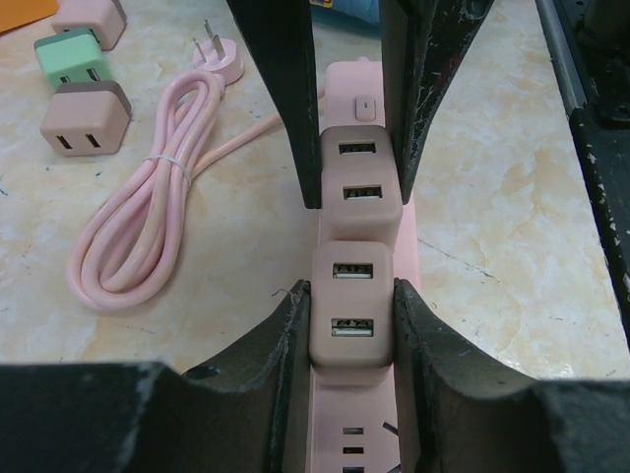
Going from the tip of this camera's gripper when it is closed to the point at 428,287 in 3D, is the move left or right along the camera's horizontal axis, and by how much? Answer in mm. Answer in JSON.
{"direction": "right", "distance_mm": 46}

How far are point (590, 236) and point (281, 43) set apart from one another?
208 millimetres

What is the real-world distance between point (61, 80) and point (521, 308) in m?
0.335

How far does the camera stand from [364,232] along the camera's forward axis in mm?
139

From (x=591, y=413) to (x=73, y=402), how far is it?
3.9 cm

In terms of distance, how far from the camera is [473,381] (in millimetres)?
65

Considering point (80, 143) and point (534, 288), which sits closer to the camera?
point (534, 288)

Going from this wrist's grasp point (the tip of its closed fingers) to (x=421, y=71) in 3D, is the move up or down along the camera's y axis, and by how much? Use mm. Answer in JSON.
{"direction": "up", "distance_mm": 65}

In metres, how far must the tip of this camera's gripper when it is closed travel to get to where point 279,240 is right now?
0.101

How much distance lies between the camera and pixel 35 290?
236 mm

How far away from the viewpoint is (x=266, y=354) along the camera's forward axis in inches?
3.38

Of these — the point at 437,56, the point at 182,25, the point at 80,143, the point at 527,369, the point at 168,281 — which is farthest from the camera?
the point at 182,25

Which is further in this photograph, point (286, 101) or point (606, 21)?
point (606, 21)

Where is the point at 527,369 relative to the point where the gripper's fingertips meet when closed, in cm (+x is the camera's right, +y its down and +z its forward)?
(8.5, 4.2, 4.0)

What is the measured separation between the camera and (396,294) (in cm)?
13.0

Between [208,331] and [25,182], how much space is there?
0.551ft

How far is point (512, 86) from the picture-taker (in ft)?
0.997

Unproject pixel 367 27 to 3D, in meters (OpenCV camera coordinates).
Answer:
(0.045, -0.179, 0.359)

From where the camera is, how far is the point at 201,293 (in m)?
0.227

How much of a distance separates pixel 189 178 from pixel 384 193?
161mm

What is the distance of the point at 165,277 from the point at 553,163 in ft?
0.793

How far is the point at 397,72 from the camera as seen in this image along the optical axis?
0.129 m

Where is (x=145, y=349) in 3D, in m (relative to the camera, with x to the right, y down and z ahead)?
(-0.081, 0.054, 0.212)

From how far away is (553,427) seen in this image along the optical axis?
3.2cm

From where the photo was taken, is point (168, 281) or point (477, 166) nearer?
point (168, 281)

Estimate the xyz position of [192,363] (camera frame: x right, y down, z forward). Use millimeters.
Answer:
(-57, 60, 206)

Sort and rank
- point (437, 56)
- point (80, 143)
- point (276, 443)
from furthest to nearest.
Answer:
1. point (80, 143)
2. point (437, 56)
3. point (276, 443)
